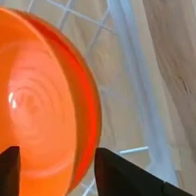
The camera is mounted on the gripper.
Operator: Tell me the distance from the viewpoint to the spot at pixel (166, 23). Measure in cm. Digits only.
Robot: 30.6
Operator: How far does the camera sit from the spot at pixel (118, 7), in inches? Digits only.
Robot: 6.4
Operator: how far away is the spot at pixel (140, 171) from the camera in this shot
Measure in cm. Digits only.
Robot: 8.6
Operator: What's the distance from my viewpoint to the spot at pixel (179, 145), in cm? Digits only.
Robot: 32.7
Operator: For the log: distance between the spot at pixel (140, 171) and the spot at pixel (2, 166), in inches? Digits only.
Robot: 1.7
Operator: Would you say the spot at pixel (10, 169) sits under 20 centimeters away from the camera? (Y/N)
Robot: Y
